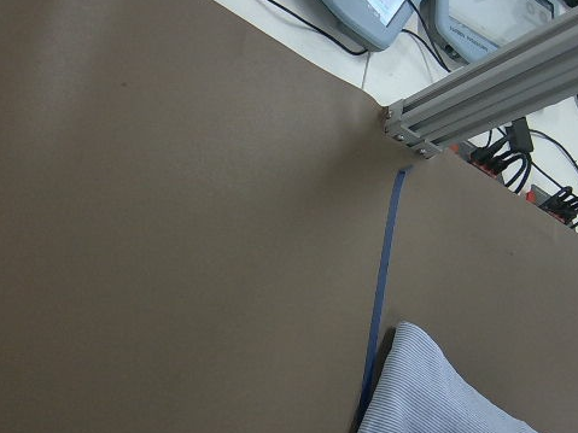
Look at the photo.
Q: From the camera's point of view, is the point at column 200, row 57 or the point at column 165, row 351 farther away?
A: point at column 200, row 57
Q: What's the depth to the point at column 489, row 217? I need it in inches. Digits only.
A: 25.1
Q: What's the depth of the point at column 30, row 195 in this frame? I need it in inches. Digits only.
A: 14.5
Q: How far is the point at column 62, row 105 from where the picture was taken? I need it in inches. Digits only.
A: 15.5
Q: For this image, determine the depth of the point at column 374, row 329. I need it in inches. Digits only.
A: 20.0
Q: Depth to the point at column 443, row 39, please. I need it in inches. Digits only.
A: 31.7
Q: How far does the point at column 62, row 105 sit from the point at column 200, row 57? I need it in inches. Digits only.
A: 5.0
